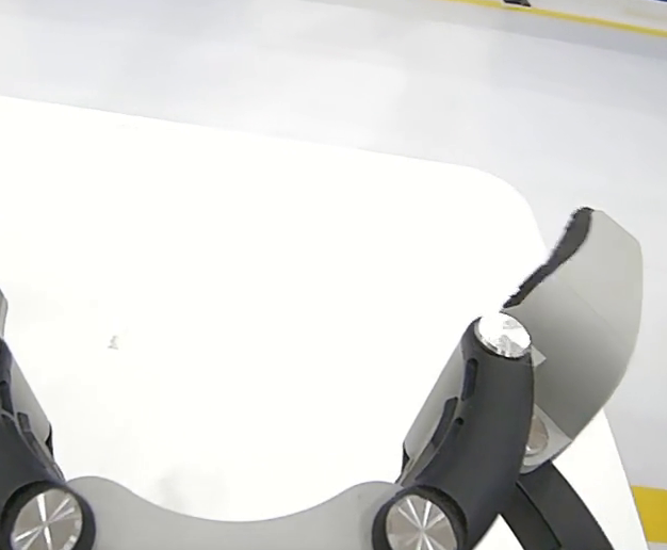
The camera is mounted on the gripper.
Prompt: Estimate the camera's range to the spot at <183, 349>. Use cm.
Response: 32.2 centimeters

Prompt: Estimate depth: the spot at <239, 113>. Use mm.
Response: 1554 millimeters

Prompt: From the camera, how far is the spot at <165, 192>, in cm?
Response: 40.1 centimeters

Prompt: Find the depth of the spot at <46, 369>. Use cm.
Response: 29.5 centimeters

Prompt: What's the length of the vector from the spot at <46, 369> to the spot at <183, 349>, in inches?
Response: 3.2 inches

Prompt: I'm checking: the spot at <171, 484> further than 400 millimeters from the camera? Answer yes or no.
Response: no

